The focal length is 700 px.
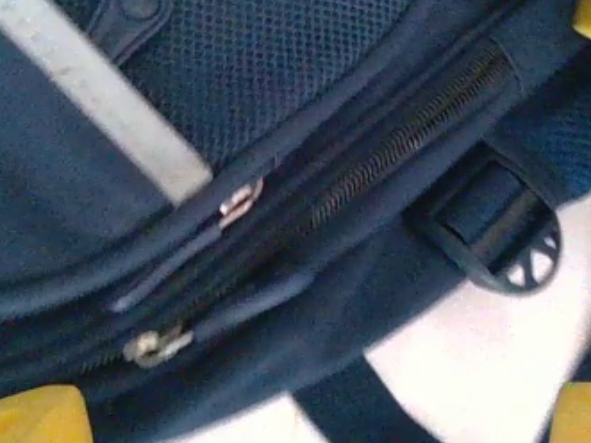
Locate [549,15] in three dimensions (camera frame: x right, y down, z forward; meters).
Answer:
(0.071, -0.058, 0.191)

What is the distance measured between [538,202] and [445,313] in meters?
0.045

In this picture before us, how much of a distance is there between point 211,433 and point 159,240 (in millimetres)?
85

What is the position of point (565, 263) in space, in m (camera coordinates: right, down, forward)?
(0.090, 0.014, 0.234)

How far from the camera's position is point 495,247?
197mm

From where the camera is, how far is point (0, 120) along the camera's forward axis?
12.3cm

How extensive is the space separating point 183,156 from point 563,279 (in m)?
0.152

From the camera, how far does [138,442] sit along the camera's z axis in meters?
0.165

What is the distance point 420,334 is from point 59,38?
140 millimetres

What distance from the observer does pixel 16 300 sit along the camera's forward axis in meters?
0.125

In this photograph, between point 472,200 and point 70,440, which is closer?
point 70,440

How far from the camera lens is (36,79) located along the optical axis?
12.3cm

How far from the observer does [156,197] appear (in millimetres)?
131

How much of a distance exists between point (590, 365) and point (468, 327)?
45 millimetres

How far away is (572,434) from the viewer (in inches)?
3.53

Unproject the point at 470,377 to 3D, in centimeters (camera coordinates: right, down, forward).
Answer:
(5.4, 4.8, 22.1)

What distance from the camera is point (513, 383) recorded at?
22.5 cm

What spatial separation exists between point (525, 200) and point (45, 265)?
0.134m

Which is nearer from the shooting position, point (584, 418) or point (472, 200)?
point (584, 418)

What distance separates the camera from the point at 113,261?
5.10 inches
